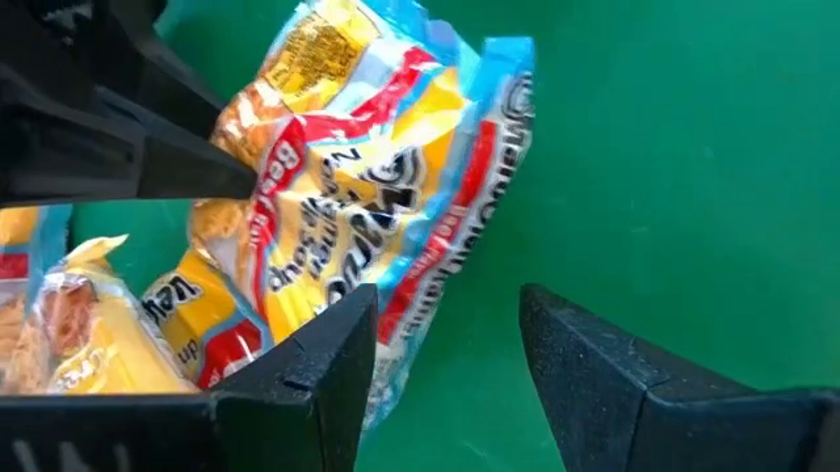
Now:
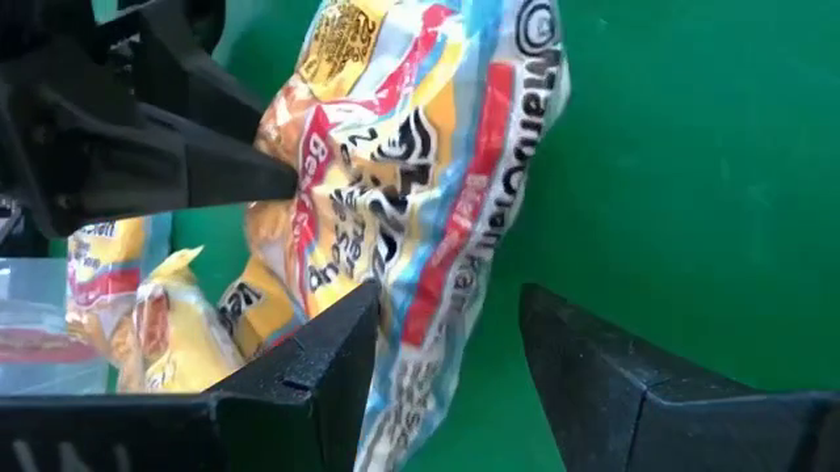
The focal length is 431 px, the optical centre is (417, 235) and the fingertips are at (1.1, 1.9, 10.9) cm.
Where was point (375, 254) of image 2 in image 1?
[347, 261]
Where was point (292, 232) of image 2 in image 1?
[248, 232]
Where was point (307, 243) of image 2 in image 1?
[267, 244]
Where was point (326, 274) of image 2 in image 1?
[286, 275]
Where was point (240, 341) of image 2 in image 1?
[170, 336]
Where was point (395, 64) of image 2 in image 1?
[374, 91]
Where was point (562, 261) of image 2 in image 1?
[502, 273]
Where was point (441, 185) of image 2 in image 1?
[427, 211]
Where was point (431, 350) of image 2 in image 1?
[395, 348]
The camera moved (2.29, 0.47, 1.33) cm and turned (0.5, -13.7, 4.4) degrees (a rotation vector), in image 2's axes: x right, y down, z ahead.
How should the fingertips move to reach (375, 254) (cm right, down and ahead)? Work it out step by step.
Match in image 1: (347, 261)
Lens distortion: small
Without the rotation = (347, 261) rotated by (-0.5, 13.7, -4.4) degrees = (453, 266)
Shift in x = 453 - 375 = 78 px
Pixels from centre = 453 - 417 = 36 px
Depth = (focal length * move right - pixels from centre * move ahead) / shift = (431 * 2.29 - 36 * 1.33) / 78 = (986.99 - 47.88) / 78 = 939.11 / 78 = 12.0 cm
Right of the camera = (x - centre x) * depth / focal length = (375 - 417) * 12.0 / 431 = -1.2 cm
Down from the camera = (y - centre y) * depth / focal length = (254 - 235) * 12.0 / 431 = 0.5 cm
Offset = (right, down, depth) - fingertips = (-1.2, 0.5, 12.0) - (1.1, 1.9, 10.9) = (-2.3, -1.4, 1.1) cm
If I closed now, would that point be between the fingertips? maybe
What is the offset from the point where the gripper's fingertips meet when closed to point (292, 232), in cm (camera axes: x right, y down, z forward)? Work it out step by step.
Match in image 1: (248, 232)
Lens distortion: small
Without the rotation = (248, 232) rotated by (-0.5, 13.7, -4.4) degrees = (359, 244)
Shift in x = 359 - 292 = 67 px
Pixels from centre = 359 - 417 = -58 px
Depth = (focal length * move right - pixels from centre * move ahead) / shift = (431 * 2.29 - (-58) * 1.33) / 67 = (986.99 - (-77.14)) / 67 = 1064.13 / 67 = 15.9 cm
Right of the camera = (x - centre x) * depth / focal length = (292 - 417) * 15.9 / 431 = -4.6 cm
Down from the camera = (y - centre y) * depth / focal length = (232 - 235) * 15.9 / 431 = -0.1 cm
Offset = (right, down, depth) - fingertips = (-4.6, -0.1, 15.9) - (1.1, 1.9, 10.9) = (-5.7, -2.0, 5.0) cm
If I closed now, would that point be between the fingertips? no
